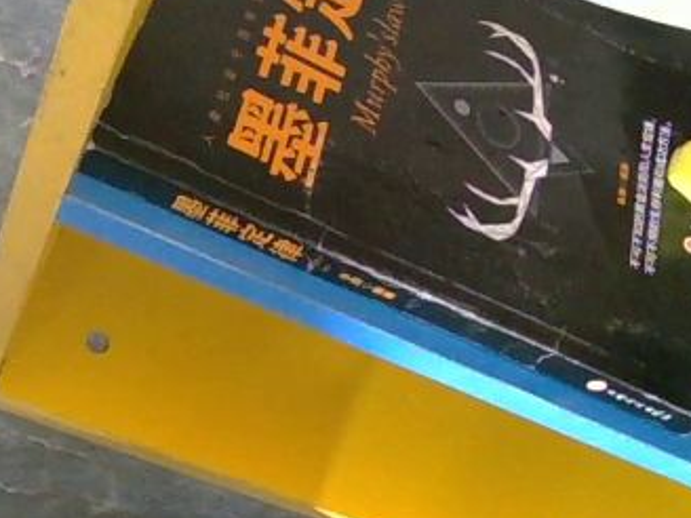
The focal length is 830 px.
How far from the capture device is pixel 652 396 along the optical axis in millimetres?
258

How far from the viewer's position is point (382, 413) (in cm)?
38.6

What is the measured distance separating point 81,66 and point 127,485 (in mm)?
201

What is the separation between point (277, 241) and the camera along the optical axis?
0.23 metres

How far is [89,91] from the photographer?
0.18 meters

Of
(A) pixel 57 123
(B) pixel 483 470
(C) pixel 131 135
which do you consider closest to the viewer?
(A) pixel 57 123

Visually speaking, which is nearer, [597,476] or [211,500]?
[211,500]

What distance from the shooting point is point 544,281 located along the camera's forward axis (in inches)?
10.08

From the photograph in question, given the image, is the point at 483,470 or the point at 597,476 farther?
the point at 597,476

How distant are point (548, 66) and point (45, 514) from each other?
244mm

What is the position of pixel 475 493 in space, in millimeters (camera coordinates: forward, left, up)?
(389, -61, -111)

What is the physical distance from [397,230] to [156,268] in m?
0.16

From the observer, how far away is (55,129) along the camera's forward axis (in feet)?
0.62

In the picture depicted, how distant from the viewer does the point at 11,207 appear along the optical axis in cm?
21.6

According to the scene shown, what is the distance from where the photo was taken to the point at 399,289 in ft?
0.77

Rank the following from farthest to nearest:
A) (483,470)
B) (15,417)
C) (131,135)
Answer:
(483,470) → (15,417) → (131,135)

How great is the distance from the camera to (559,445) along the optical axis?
16.87 inches

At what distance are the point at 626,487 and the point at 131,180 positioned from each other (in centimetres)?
33.3

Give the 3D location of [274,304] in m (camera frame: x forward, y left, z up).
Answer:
(0.235, 0.020, -0.013)

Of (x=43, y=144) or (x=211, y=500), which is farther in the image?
(x=211, y=500)

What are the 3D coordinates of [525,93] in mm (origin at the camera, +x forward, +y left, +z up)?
(281, -60, 55)
